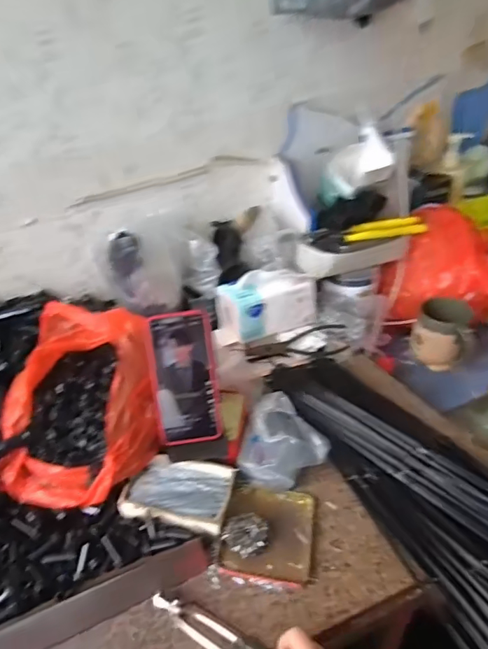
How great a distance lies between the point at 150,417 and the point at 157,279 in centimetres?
27.8

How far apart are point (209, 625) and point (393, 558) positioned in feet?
0.721

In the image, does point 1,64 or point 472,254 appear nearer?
point 1,64

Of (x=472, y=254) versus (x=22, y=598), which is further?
(x=472, y=254)

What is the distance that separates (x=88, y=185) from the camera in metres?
0.796

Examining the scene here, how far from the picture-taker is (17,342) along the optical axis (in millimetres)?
758

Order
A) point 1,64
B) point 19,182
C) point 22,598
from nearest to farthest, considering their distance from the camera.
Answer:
point 22,598 < point 1,64 < point 19,182

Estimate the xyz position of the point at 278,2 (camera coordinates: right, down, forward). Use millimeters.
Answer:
(42, -464, 774)

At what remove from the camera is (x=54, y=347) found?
649mm

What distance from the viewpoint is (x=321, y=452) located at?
0.616 metres

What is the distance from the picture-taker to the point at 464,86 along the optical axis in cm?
111.9

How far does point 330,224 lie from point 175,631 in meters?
0.709

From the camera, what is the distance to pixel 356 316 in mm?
841

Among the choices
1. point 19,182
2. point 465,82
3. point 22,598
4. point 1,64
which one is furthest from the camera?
point 465,82

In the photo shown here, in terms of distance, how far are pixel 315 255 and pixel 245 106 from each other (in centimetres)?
28.7

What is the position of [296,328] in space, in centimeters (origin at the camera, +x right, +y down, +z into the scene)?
(8.4, 1.2, 84.7)

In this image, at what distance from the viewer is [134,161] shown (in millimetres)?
816

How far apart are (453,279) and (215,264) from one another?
1.352 ft

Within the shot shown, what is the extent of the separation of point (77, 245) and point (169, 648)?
0.669 m

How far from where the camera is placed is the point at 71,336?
0.662m

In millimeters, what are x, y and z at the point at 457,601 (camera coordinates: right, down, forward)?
(209, 277, 478)

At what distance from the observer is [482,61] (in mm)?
1082

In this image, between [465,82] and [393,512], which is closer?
[393,512]
